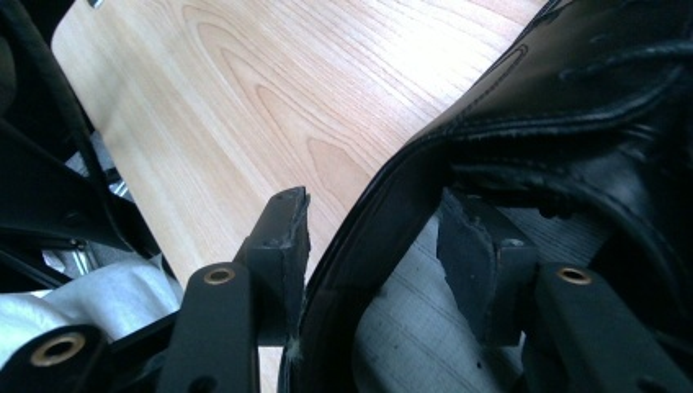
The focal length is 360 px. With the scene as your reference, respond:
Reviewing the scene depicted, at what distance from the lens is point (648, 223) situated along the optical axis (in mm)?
69

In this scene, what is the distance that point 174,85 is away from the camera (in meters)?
0.270

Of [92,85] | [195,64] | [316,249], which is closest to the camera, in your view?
[316,249]

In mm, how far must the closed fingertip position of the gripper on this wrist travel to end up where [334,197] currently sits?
89

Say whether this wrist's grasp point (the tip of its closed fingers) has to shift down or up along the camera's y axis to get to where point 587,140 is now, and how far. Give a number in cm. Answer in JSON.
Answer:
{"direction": "up", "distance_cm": 2.0}

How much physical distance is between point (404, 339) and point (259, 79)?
0.184 m

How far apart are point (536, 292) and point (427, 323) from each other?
0.352 ft

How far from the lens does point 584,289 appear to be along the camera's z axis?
6.5 cm

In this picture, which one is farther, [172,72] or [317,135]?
[172,72]

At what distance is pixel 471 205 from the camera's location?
90 millimetres

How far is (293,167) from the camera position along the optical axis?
0.214m

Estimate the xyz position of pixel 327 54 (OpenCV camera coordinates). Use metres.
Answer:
(-0.011, -0.088, 0.220)

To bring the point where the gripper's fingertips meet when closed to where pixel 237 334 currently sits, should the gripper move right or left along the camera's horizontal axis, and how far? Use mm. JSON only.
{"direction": "left", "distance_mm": 26}

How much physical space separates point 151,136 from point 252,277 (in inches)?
9.55

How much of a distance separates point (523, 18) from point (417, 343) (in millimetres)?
169

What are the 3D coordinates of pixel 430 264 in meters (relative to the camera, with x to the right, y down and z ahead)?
(0.042, 0.033, 0.172)

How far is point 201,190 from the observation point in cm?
23.9

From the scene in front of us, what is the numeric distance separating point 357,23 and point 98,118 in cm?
23.7

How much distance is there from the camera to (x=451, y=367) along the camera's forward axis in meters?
0.160

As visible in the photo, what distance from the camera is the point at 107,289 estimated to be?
0.913 ft

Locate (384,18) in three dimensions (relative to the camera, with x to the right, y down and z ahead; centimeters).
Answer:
(2.4, -10.5, 20.9)

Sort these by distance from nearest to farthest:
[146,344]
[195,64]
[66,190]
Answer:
[146,344], [195,64], [66,190]

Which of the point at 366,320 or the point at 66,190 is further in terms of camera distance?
the point at 66,190

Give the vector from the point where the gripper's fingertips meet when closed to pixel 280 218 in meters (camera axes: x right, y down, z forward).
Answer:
(-0.024, -0.003, -0.028)

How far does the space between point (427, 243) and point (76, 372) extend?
14.7cm

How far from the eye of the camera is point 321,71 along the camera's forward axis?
8.64 inches

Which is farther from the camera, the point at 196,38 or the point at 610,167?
the point at 196,38
